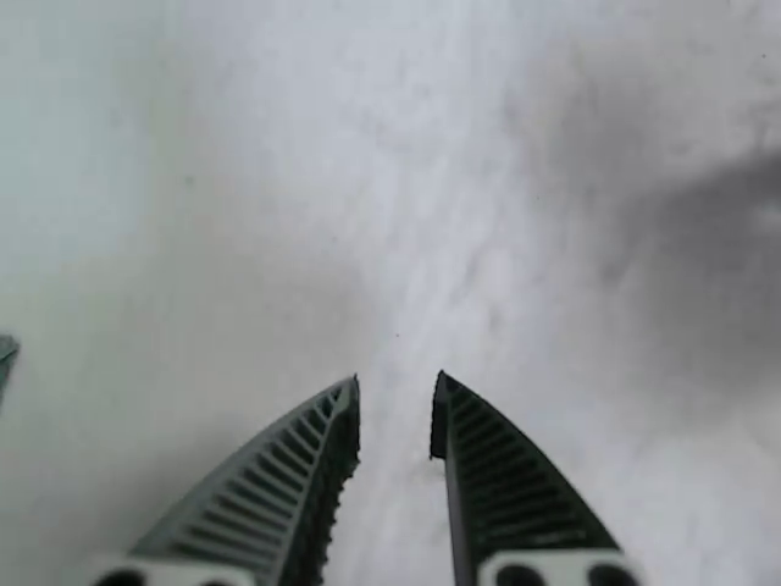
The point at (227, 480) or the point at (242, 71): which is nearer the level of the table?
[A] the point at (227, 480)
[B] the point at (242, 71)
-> [B]
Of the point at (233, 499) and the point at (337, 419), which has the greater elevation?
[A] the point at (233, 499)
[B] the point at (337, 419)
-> [A]
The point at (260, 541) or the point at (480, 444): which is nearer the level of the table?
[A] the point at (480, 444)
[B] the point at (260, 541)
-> [A]
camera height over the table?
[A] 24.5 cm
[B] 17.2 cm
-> [B]
